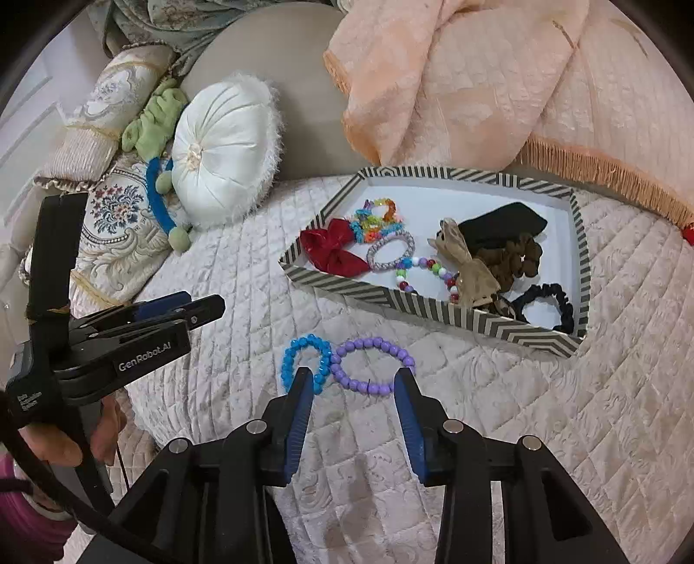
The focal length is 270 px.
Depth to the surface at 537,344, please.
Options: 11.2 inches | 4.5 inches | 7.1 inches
7.1 inches
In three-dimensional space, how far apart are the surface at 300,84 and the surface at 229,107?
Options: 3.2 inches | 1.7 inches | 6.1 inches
6.1 inches
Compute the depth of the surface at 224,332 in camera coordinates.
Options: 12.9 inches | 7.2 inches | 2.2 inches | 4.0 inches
12.9 inches
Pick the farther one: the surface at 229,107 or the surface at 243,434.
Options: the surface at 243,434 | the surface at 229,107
the surface at 229,107
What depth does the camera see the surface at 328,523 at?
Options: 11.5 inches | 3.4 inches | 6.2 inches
6.2 inches
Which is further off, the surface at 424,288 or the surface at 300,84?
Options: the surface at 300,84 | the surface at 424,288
the surface at 300,84
